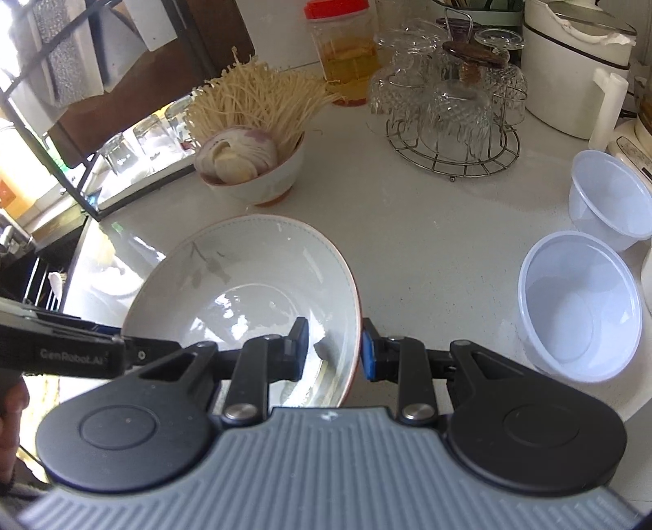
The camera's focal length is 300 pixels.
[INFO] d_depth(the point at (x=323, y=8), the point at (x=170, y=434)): 264mm
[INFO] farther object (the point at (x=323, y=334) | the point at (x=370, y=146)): the point at (x=370, y=146)
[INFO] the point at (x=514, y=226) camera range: 250mm
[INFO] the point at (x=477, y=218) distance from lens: 264mm
